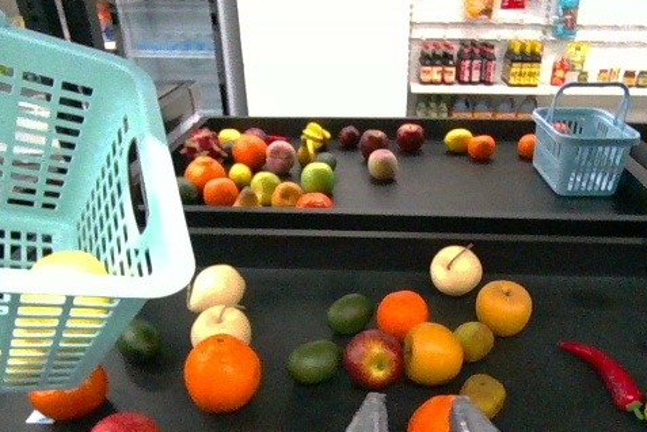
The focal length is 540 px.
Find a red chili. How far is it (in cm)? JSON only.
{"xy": [620, 385], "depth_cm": 70.0}
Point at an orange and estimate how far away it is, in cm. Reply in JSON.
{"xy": [223, 367], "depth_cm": 64.9}
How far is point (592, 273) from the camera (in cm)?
98.5
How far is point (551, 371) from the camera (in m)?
0.760
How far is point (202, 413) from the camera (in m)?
0.682
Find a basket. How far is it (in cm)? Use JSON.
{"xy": [45, 120], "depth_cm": 49.8}
